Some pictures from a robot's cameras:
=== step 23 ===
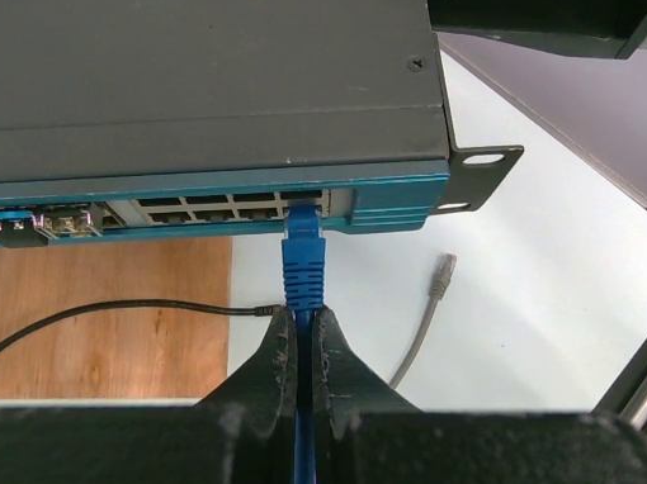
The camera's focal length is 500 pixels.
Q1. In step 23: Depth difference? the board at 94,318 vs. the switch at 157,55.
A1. roughly 26.8 centimetres

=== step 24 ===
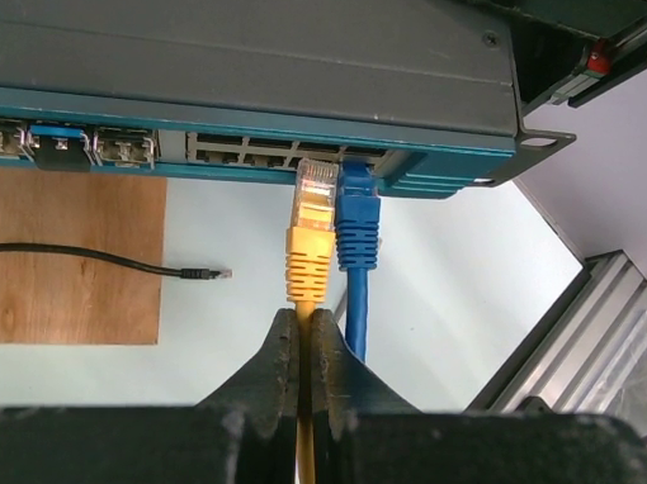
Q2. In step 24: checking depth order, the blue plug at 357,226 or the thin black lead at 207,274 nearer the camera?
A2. the blue plug

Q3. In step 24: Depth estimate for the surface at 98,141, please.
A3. roughly 12.2 centimetres

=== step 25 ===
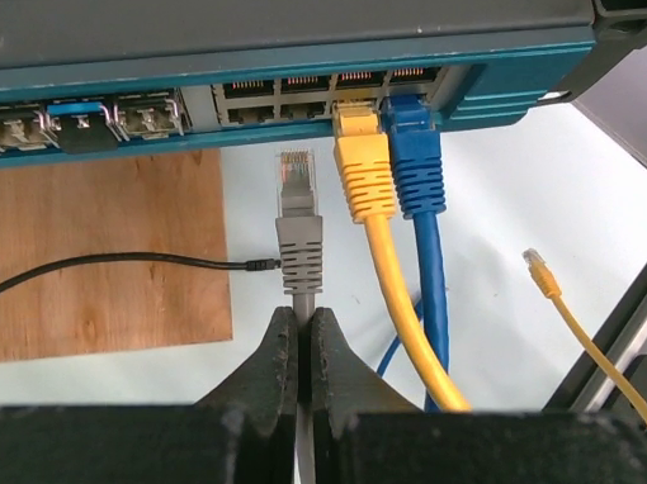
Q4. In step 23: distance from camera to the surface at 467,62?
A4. roughly 55.7 centimetres

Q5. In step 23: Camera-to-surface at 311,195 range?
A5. roughly 14.8 centimetres

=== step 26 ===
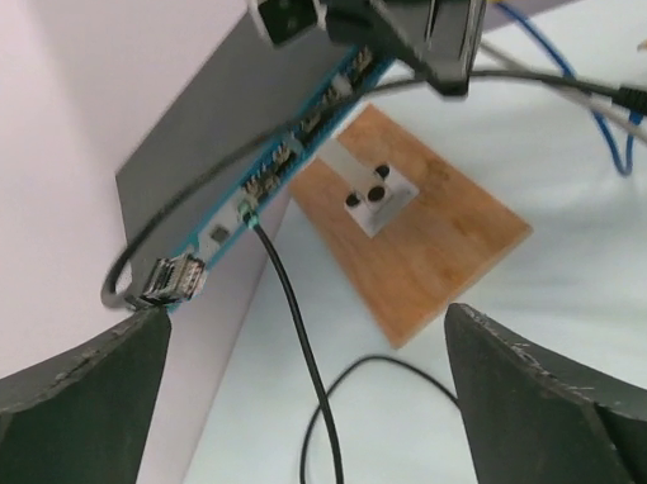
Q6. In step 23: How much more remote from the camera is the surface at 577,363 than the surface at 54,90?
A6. roughly 30.0 centimetres

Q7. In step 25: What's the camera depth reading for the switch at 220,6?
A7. roughly 11.2 centimetres

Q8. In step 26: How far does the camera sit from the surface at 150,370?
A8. roughly 13.0 centimetres

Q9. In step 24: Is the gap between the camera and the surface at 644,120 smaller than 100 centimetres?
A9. yes

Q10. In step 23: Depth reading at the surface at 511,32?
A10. roughly 17.3 centimetres

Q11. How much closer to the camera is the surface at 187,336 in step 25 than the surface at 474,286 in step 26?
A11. 21.0 centimetres

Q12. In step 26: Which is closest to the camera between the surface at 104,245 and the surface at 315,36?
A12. the surface at 315,36

